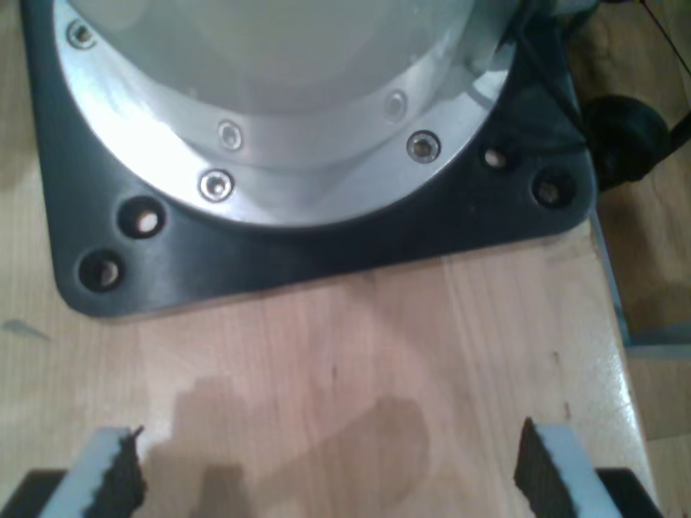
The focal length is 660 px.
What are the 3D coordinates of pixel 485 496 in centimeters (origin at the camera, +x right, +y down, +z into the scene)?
(3.6, 6.0, 17.0)

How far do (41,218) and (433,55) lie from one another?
0.112m

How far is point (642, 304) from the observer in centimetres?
82.7

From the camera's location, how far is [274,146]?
0.159 meters

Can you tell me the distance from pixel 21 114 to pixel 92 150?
0.026 metres

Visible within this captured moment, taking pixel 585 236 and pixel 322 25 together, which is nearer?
pixel 322 25

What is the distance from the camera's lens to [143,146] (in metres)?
0.166

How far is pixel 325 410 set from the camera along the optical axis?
0.566ft

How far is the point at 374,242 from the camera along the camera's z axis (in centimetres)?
17.4

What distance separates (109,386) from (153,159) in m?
0.060

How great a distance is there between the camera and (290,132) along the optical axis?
155mm

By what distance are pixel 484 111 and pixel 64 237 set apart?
11.3cm

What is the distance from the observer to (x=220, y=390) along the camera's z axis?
0.173 m

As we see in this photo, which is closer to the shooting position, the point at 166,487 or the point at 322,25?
the point at 322,25

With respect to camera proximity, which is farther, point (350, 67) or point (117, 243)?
point (117, 243)

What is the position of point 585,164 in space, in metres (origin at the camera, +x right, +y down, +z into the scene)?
(0.064, -0.027, 0.178)

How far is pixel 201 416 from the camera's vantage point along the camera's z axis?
0.565ft

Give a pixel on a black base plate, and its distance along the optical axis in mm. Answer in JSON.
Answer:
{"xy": [325, 243], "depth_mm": 174}
